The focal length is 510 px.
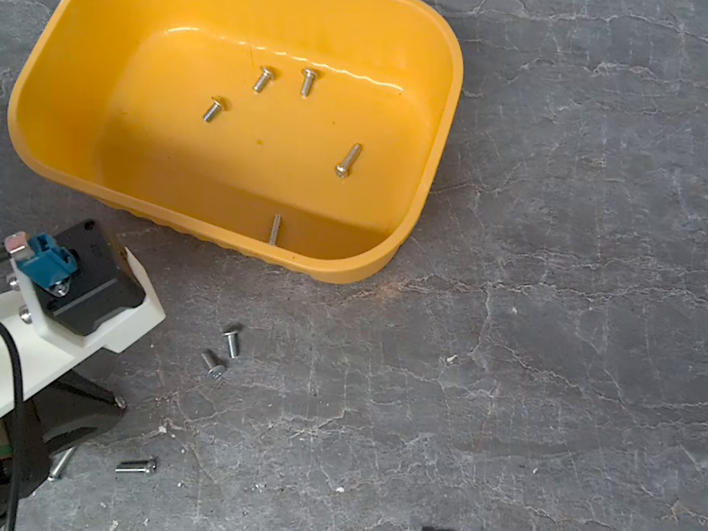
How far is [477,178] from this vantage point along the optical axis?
0.34 metres

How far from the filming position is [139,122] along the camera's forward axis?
0.37m

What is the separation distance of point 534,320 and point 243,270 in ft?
0.60

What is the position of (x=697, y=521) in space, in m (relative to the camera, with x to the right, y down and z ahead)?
(0.187, 0.130, 0.270)

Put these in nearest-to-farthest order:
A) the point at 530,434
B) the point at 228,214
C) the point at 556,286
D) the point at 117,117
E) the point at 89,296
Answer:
1. the point at 89,296
2. the point at 530,434
3. the point at 556,286
4. the point at 228,214
5. the point at 117,117

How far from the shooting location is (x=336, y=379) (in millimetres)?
306

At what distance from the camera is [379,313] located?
317 millimetres

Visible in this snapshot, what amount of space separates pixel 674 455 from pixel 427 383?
0.466 feet

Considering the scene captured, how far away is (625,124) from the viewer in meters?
0.34

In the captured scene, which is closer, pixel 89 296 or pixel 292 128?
pixel 89 296

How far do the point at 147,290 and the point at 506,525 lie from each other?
0.722ft

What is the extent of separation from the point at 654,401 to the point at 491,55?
238mm

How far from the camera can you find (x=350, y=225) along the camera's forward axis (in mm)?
333

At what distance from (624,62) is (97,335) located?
1.199 feet

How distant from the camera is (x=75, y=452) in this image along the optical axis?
0.30 meters

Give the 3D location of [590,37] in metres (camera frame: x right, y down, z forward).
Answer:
(0.168, -0.151, 0.368)

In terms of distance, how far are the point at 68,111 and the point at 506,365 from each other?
1.037 ft

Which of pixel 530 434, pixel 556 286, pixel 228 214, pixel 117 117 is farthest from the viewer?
pixel 117 117

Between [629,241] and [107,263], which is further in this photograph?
[629,241]

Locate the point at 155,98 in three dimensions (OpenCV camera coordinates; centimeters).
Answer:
(-14.1, -11.0, 37.2)

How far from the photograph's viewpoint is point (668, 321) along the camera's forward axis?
11.96 inches

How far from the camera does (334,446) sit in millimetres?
294
